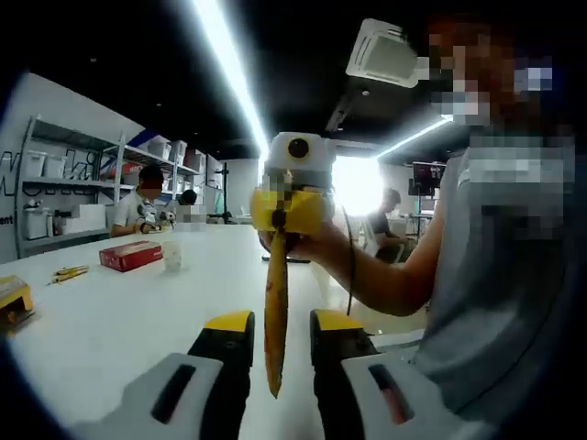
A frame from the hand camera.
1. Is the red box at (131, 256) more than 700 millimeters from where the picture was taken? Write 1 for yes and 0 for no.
0
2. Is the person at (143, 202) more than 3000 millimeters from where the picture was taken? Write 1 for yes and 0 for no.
0
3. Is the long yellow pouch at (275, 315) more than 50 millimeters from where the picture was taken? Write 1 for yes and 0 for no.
1
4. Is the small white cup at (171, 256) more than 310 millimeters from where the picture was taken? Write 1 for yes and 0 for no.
1
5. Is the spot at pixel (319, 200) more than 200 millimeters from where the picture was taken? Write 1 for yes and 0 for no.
0
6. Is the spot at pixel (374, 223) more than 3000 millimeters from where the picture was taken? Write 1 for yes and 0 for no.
0
